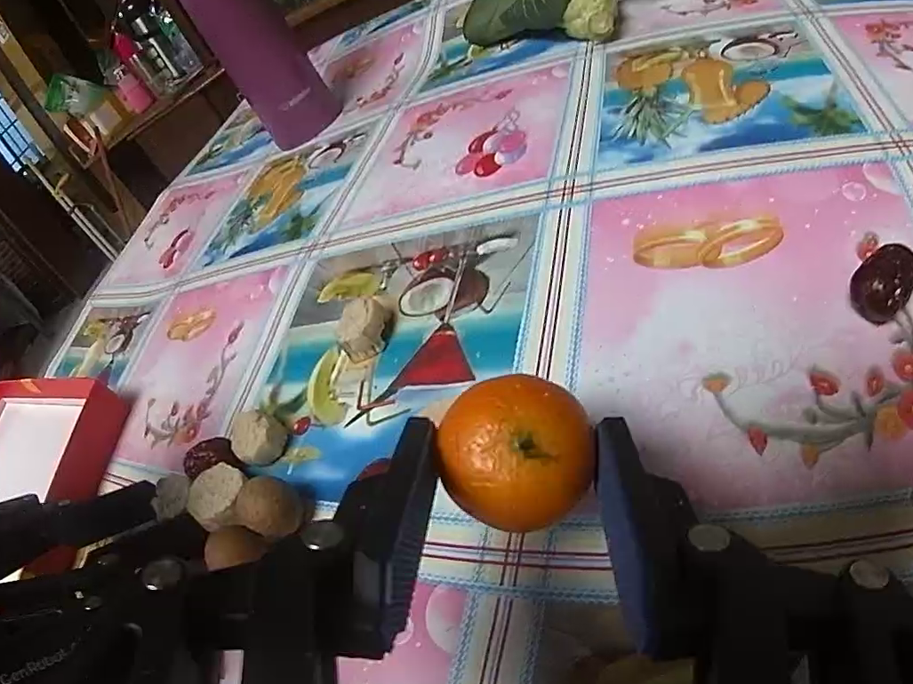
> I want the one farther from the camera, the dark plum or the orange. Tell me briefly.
The dark plum is the farther one.
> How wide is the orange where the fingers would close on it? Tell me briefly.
Something like 33 millimetres.
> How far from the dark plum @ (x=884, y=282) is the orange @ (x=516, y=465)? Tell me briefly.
Around 114 millimetres.
